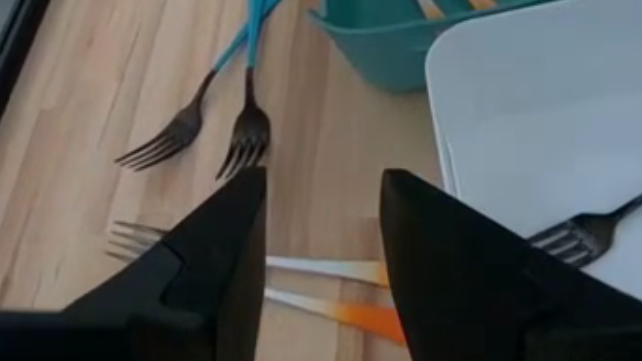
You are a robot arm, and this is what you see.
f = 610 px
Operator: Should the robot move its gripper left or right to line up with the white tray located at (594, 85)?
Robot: Right
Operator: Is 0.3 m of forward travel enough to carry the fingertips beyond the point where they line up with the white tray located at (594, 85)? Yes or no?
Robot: Yes
